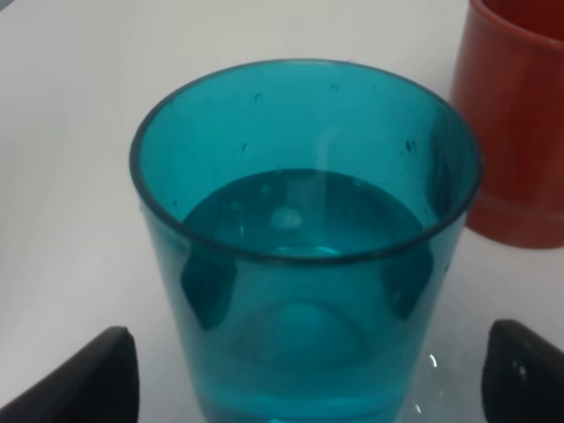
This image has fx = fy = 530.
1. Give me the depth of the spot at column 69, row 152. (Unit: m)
Approximately 0.267 metres
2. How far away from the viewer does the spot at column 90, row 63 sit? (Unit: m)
Approximately 0.336 metres
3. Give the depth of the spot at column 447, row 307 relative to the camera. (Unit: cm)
Approximately 19.6 centimetres
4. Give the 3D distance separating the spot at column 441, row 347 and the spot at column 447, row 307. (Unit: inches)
Approximately 0.7 inches
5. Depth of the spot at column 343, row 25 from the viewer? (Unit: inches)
Approximately 15.0 inches
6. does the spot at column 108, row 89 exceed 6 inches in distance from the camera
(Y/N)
Y
